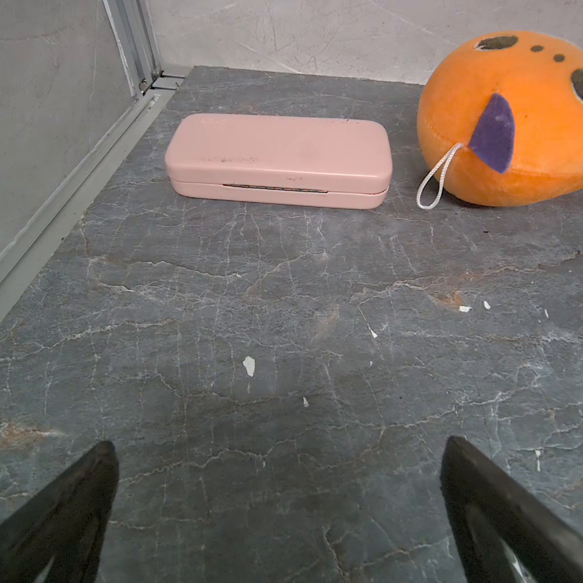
- Give me the side offset to the pink case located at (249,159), measured from the fingertips. Roughly is fine. Tell me briefly.
- About 20 mm left, I think.
- how far do the fingers have to go forward to get to the pink case
Roughly is fine. Tell me briefly.
- 171 mm or so.
- camera image wise should i go up or down to be aiming at the pink case
Tell me briefly.
- Head up to aim at the pink case.
